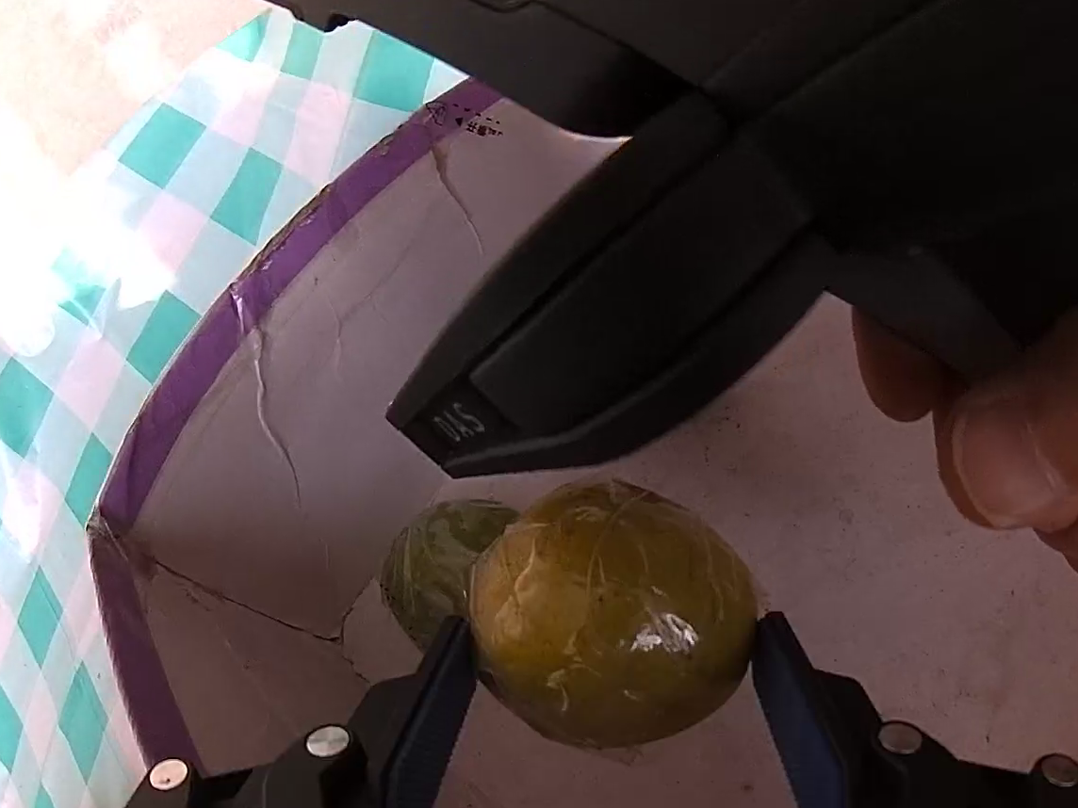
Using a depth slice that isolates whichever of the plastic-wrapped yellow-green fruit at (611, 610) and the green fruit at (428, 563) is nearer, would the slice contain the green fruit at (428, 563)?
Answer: no
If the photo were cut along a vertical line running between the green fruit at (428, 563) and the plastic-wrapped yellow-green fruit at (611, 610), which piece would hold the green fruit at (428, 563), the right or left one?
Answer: left
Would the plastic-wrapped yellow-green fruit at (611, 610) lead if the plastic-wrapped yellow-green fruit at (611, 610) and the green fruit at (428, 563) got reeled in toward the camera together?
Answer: yes
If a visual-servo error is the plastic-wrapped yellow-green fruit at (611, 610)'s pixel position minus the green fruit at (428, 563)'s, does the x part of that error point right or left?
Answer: right
